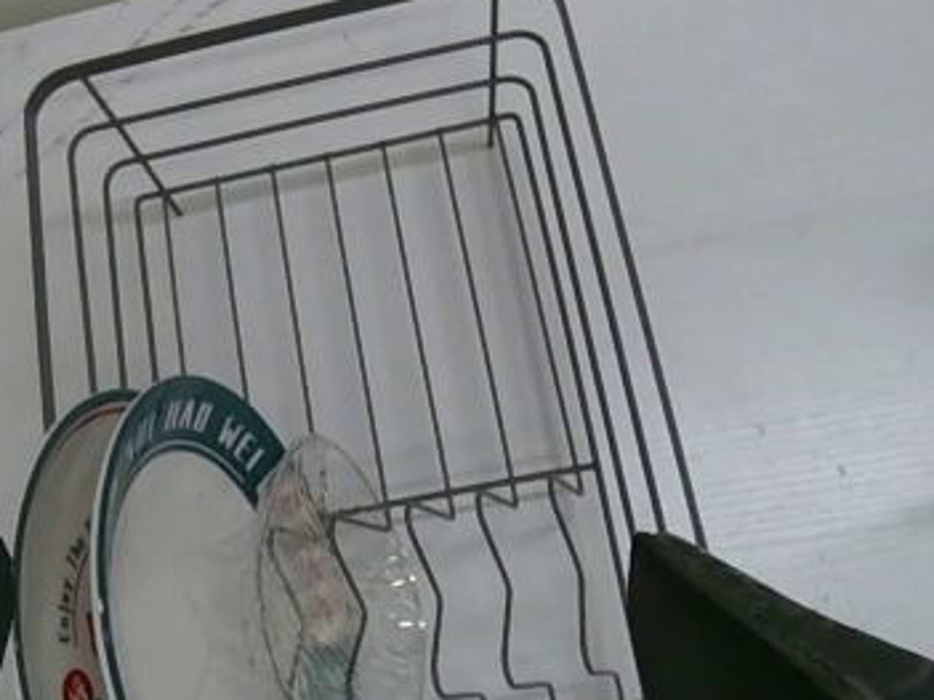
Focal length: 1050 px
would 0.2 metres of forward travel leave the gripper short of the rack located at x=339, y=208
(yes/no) Yes
